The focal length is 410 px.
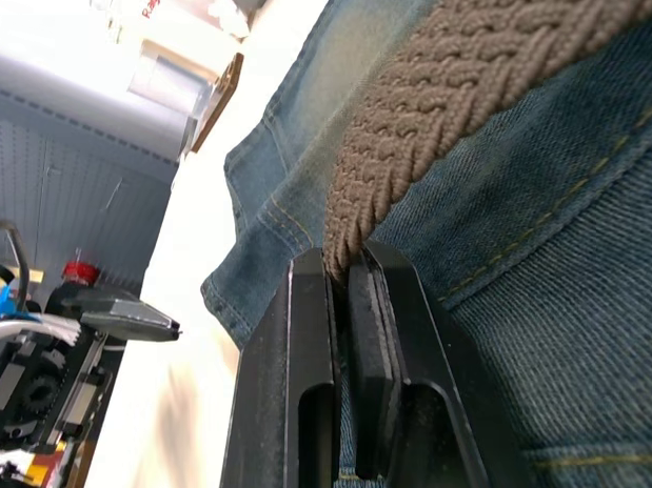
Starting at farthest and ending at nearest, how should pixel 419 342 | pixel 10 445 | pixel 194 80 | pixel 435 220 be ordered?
pixel 194 80 > pixel 10 445 > pixel 435 220 > pixel 419 342

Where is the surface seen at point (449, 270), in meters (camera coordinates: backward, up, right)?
(-0.097, -0.006, 0.029)

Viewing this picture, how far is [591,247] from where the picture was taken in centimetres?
7.4

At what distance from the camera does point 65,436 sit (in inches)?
7.85

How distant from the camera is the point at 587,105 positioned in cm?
7.9

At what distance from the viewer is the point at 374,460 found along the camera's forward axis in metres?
0.065

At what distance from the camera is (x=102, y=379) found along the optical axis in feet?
0.707

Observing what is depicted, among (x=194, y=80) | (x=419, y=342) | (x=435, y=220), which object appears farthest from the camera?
(x=194, y=80)

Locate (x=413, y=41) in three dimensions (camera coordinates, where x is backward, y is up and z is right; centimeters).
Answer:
(-7.5, 3.7, 1.6)

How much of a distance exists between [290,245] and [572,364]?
12.2cm

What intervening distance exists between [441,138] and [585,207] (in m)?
0.036

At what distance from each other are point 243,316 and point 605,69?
0.160 meters

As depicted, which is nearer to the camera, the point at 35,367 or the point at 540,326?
the point at 540,326

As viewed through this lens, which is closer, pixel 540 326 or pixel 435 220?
pixel 540 326

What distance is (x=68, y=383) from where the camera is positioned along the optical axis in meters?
0.204

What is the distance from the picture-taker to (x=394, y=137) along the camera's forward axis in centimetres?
7.0

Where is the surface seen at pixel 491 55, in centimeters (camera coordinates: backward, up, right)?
(-6.0, 2.8, 2.4)

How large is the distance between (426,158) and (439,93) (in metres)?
0.011

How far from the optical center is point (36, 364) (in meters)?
0.203

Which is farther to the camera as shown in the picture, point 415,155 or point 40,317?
point 40,317

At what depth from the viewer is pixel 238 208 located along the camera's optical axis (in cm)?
30.7

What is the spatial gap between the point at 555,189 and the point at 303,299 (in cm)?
5.4
